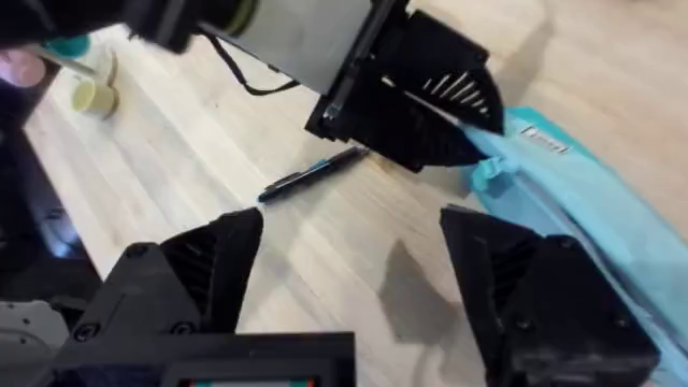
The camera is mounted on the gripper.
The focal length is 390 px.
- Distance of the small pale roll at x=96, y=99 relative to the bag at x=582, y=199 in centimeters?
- About 64.3cm.
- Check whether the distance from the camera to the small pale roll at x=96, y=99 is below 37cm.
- No.
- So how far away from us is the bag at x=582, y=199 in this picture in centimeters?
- About 22.6cm.
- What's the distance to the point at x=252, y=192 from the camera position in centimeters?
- About 45.4cm.
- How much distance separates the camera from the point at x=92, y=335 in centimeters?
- About 10.9cm.
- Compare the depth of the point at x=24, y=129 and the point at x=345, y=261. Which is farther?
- The point at x=24, y=129.
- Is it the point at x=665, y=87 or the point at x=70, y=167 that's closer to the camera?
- The point at x=665, y=87.
